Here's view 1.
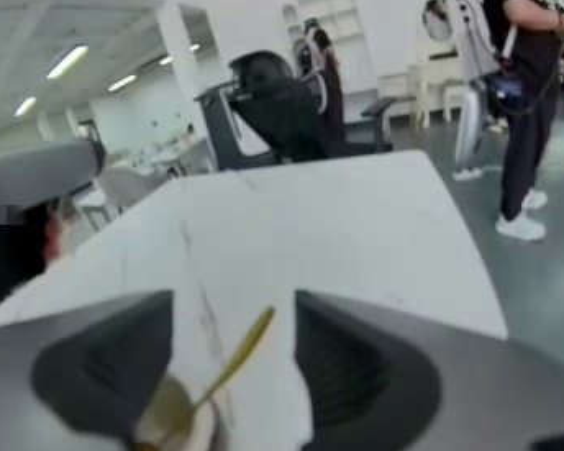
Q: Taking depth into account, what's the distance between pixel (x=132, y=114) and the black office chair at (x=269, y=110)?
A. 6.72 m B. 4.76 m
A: A. 6.72 m
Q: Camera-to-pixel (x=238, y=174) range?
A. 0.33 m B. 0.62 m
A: B. 0.62 m
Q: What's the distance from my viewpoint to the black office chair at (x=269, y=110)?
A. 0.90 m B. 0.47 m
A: A. 0.90 m
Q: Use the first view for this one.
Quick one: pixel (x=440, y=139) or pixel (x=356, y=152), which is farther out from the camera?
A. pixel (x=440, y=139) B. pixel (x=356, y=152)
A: A. pixel (x=440, y=139)
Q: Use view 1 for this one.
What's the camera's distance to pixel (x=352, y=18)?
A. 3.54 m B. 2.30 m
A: B. 2.30 m
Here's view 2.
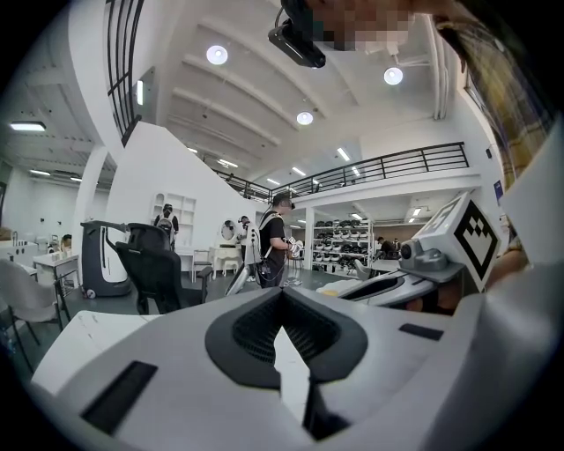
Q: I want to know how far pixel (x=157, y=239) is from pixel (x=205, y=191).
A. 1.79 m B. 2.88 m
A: B. 2.88 m
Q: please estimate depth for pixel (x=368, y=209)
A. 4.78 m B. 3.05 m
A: A. 4.78 m
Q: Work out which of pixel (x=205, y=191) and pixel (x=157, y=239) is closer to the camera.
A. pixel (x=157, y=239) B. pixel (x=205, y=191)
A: A. pixel (x=157, y=239)
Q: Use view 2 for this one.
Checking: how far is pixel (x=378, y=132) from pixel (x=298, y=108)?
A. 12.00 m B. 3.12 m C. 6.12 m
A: B. 3.12 m
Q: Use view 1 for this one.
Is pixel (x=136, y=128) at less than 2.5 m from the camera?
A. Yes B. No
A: B. No
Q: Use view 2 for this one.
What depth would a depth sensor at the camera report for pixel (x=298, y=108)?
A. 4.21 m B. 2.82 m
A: A. 4.21 m
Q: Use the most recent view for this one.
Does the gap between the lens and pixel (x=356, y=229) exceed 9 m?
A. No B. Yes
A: A. No
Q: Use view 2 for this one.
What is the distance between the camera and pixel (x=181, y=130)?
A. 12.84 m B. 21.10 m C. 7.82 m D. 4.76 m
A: D. 4.76 m
